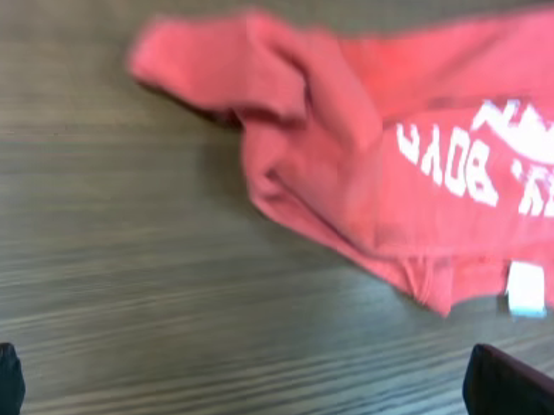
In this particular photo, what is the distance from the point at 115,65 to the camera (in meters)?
0.235

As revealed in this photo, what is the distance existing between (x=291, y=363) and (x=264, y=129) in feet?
0.426

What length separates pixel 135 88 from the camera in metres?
0.238

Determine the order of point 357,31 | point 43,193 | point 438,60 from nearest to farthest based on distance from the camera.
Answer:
1. point 43,193
2. point 357,31
3. point 438,60

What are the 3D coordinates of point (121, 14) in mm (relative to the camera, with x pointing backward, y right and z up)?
(-240, -84, 103)

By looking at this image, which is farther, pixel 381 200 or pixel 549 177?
pixel 549 177

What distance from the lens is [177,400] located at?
0.227m

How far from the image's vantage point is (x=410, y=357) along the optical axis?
0.976 feet

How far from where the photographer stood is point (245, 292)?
0.826 ft

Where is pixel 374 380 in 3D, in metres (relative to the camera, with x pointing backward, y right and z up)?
(-0.283, 0.059, -0.105)

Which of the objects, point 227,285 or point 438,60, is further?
point 438,60

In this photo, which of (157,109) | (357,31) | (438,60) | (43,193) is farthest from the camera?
(438,60)

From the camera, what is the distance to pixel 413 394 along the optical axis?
295 mm

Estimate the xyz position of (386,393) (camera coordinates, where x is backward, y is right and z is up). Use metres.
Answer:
(-0.285, 0.066, -0.113)

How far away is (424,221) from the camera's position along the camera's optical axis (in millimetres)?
304

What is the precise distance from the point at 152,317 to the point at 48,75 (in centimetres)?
13.1

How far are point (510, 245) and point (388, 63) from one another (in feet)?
0.519

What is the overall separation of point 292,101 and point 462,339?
0.676 ft

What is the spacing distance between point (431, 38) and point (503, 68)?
6.5cm

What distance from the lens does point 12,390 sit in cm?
8.9

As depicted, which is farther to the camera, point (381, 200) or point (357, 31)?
point (357, 31)

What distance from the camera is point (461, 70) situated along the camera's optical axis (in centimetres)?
34.4

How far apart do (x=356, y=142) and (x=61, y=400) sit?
0.622ft
